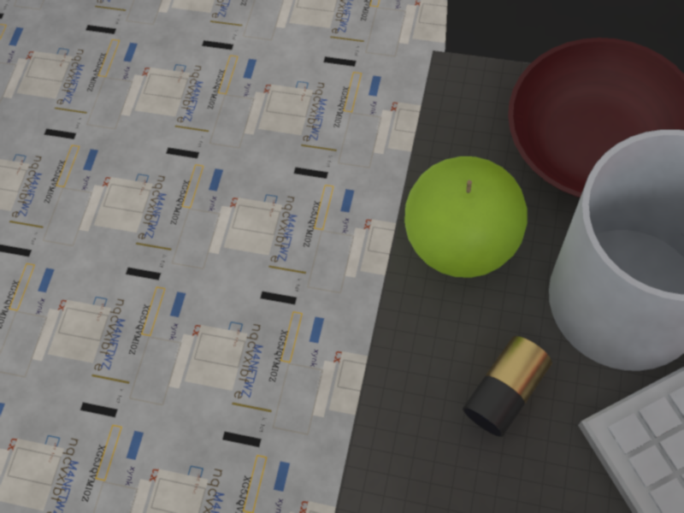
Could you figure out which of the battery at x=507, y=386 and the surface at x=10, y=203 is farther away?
the surface at x=10, y=203
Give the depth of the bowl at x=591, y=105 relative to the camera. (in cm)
55.4 cm
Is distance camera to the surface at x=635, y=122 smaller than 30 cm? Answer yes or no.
no
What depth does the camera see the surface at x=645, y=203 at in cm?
48.6 cm
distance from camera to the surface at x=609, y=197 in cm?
47.3 cm
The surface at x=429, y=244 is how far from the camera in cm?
47.9 cm
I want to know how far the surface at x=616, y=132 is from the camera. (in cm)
54.5 cm
